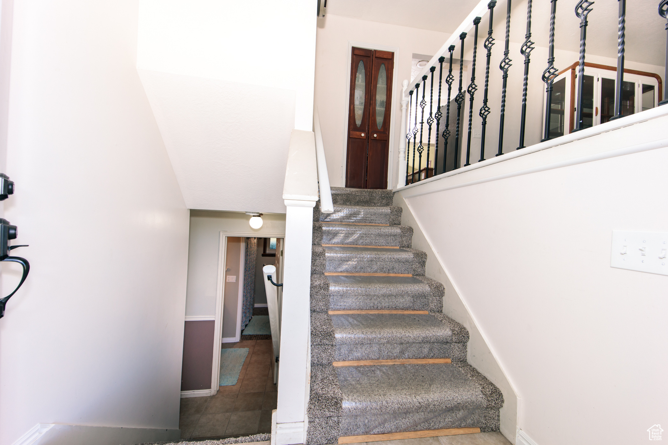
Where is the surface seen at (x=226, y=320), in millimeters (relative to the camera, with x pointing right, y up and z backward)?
(-1923, -1762, -4930)

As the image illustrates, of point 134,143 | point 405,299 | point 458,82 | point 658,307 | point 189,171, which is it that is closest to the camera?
point 658,307

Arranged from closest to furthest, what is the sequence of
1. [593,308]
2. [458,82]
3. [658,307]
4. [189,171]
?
[658,307]
[593,308]
[189,171]
[458,82]

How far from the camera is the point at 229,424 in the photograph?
3094 millimetres

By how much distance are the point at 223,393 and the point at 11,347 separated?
131 inches

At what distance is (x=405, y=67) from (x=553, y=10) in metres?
2.64

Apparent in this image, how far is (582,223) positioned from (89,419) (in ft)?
7.01

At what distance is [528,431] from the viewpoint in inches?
45.5

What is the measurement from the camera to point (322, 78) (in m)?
3.43

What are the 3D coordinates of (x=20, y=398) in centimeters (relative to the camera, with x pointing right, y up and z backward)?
(-100, -56, -88)

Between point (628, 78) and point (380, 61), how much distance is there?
2749 mm

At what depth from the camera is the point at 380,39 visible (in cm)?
348

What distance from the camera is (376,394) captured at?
4.12 ft

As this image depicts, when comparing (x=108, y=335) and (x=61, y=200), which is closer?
(x=61, y=200)

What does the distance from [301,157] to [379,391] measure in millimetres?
1177

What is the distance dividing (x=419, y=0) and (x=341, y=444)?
399cm

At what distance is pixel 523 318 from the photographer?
1.20m

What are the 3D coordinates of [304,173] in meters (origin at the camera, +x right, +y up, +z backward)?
(-0.14, 0.23, -1.29)

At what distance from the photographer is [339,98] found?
11.4 feet

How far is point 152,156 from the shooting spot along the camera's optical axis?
5.71ft

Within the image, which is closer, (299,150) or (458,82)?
(299,150)

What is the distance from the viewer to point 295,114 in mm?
1722

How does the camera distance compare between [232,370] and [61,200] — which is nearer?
[61,200]
